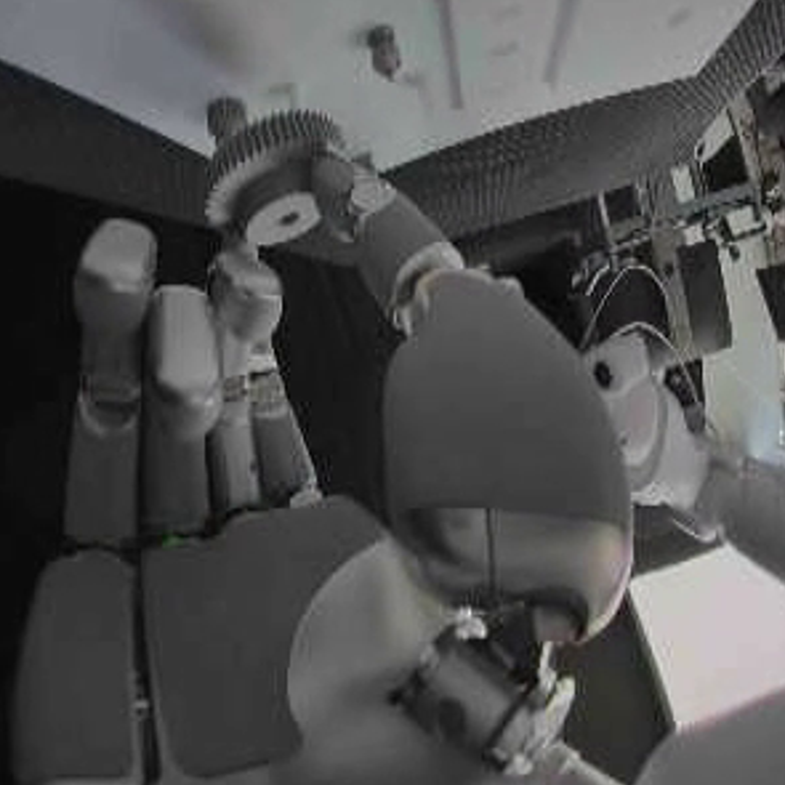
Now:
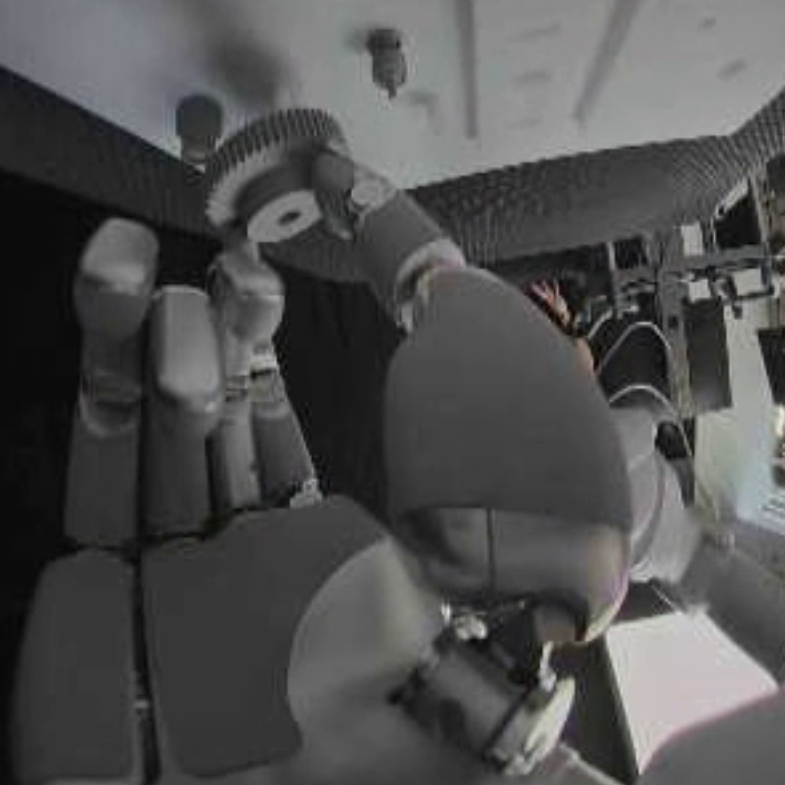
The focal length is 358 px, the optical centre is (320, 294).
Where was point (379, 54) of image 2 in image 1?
[376, 47]
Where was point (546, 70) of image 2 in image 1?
[515, 43]
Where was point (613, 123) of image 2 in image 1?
[582, 81]
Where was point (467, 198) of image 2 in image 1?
[459, 164]
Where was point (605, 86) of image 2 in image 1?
[569, 49]
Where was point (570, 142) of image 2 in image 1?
[545, 102]
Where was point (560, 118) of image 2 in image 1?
[533, 82]
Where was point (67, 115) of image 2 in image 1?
[104, 126]
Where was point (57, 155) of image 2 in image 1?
[89, 165]
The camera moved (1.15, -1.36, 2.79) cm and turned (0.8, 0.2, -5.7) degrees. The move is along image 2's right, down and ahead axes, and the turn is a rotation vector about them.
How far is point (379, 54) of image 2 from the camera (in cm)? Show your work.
In image 1: (376, 47)
Lens distortion: too large to triangulate
Depth ≈ 12.1 cm
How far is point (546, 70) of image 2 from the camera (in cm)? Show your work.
In image 1: (515, 43)
Lens distortion: too large to triangulate
Depth ≈ 13.1 cm
